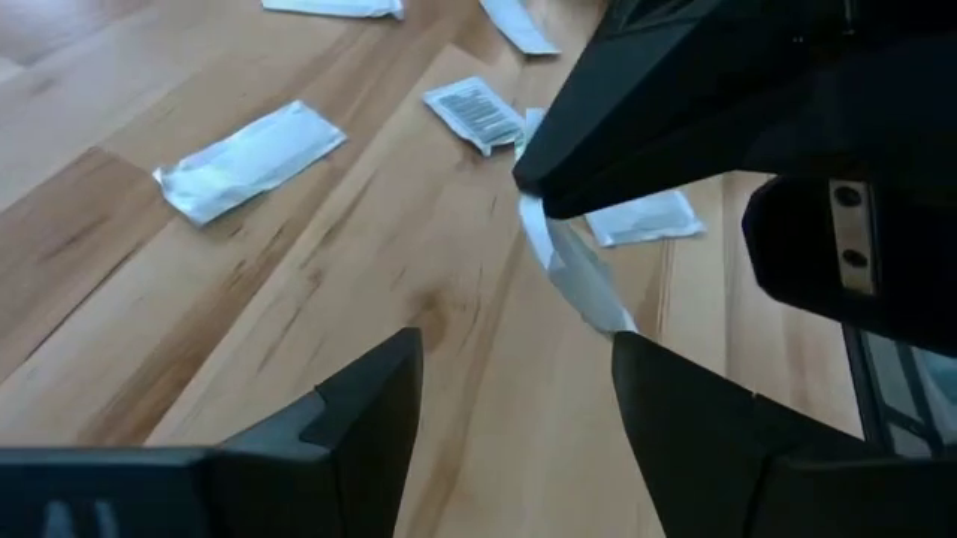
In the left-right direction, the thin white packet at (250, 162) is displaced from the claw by 0.115 m to the left.
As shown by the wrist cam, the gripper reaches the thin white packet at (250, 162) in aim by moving up.
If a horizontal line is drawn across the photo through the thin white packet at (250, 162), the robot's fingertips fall below it.
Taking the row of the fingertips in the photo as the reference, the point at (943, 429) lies below it.
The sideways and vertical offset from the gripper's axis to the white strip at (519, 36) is 0.017 m to the right and 0.099 m up.
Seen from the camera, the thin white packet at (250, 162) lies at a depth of 0.218 m.
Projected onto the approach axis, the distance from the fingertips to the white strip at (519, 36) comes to 0.306 m.
